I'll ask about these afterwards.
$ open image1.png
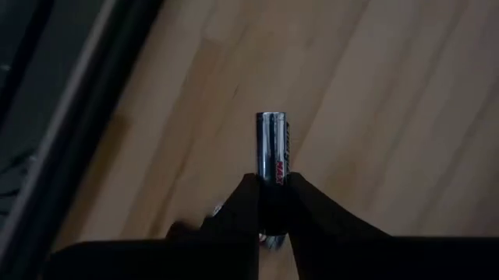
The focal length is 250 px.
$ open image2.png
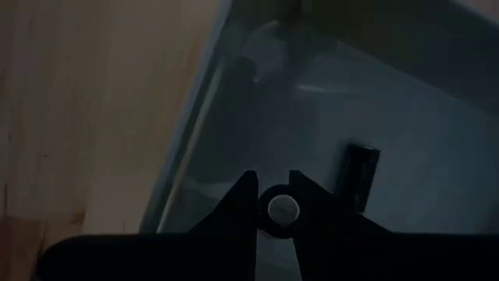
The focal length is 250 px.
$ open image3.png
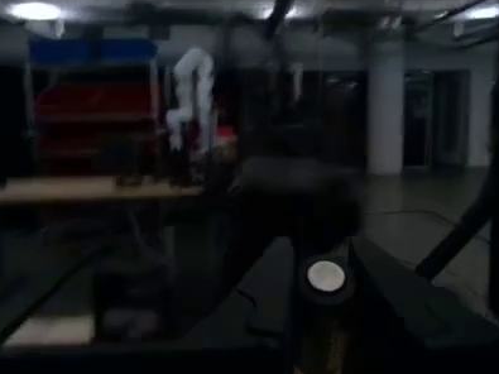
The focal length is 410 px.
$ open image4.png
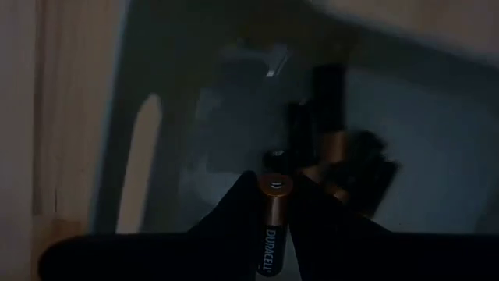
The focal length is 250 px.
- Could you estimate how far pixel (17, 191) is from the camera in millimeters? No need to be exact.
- Approximately 143 millimeters
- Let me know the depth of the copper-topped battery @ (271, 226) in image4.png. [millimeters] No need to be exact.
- Approximately 90 millimeters
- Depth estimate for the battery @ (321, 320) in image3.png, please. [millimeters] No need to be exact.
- Approximately 83 millimeters
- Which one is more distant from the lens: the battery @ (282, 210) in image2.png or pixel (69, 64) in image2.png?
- Pixel (69, 64) in image2.png
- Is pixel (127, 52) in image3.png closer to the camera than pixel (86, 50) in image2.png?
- Nope
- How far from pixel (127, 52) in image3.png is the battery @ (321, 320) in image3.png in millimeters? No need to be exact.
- Approximately 4085 millimeters
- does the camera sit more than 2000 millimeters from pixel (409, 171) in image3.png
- Yep
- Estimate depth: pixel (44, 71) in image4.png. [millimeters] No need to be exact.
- Approximately 131 millimeters
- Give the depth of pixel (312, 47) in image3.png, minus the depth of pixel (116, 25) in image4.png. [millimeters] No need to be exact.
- 4901 millimeters
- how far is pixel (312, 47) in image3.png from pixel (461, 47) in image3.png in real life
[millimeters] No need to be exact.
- Approximately 1894 millimeters
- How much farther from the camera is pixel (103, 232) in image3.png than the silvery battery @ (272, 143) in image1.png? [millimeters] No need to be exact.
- 3520 millimeters
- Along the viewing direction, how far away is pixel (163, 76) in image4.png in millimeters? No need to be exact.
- Approximately 135 millimeters
